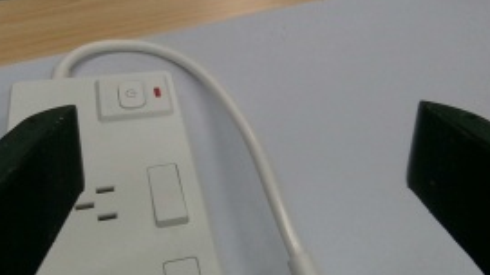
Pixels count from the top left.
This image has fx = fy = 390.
The white power strip seen at <131, 265> is the target; the vertical direction the square power button seen at <132, 94> needs to travel in the image is down.
Answer: to be horizontally centred in the photo, the square power button seen at <132, 94> moves right.
